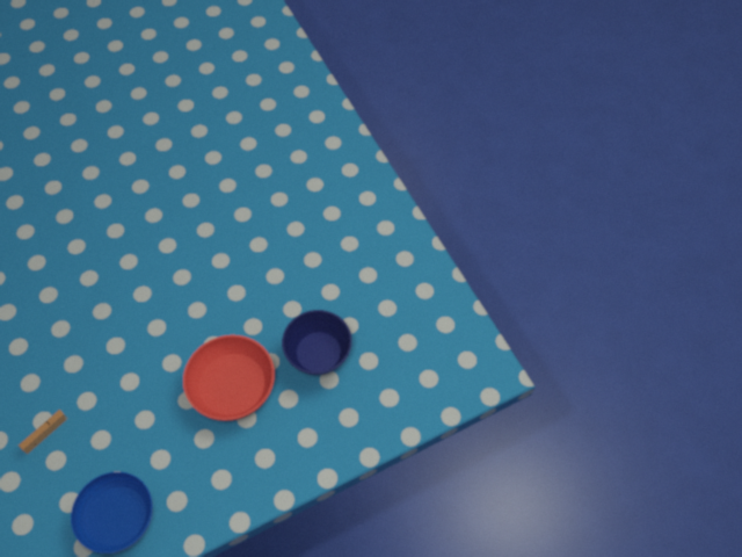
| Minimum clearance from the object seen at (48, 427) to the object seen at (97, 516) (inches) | 4 inches |
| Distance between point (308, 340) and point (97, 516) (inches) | 12 inches |
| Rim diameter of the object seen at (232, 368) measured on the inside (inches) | 4 inches |
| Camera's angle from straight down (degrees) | 29° |
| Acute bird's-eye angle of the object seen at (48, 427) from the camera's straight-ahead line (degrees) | 43° |
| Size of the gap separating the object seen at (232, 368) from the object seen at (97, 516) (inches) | 4 inches |
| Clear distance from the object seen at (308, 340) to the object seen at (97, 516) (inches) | 8 inches |
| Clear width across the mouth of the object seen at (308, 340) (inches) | 3 inches |
